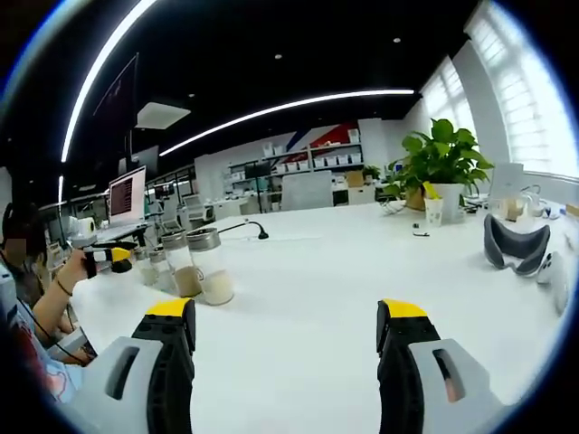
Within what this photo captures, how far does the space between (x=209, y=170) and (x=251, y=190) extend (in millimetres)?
1504

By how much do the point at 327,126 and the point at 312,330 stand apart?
5587mm

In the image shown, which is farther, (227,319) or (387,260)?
(387,260)

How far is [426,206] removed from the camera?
1.621ft

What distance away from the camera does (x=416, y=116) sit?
3.298m

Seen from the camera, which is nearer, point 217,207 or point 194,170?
point 217,207

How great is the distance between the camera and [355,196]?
283.6cm

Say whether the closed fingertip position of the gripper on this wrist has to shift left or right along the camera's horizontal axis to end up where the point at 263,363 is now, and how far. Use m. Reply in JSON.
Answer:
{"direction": "left", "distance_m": 0.037}

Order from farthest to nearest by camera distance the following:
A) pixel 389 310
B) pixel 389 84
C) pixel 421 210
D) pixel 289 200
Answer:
pixel 389 84
pixel 289 200
pixel 421 210
pixel 389 310

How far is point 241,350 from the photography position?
0.178 m

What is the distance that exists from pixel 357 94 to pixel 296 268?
3.779 m

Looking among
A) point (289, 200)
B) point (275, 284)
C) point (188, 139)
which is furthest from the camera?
point (188, 139)

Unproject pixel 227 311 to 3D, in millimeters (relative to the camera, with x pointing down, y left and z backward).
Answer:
(149, 93, -261)

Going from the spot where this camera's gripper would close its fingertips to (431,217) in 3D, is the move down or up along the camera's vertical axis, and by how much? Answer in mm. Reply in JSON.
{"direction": "up", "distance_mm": 52}

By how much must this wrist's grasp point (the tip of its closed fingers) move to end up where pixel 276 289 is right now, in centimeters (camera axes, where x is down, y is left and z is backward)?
(7.3, 3.1, -18.8)

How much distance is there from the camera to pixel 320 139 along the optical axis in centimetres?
505.1

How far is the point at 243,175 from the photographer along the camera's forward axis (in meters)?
5.413

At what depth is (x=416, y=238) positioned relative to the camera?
424 mm

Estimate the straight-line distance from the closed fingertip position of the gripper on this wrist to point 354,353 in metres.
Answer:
0.108

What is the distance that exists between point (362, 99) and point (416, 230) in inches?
181.09

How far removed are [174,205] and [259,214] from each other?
230.2cm

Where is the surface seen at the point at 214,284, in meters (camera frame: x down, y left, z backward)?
(0.109, 0.116, -0.275)

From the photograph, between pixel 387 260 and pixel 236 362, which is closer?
pixel 236 362

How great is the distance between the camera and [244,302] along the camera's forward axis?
284 millimetres

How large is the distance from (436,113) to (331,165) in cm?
310.6

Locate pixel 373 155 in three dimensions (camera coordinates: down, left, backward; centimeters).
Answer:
(-162.6, -230.4, -460.1)

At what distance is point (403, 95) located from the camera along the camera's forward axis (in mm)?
3198
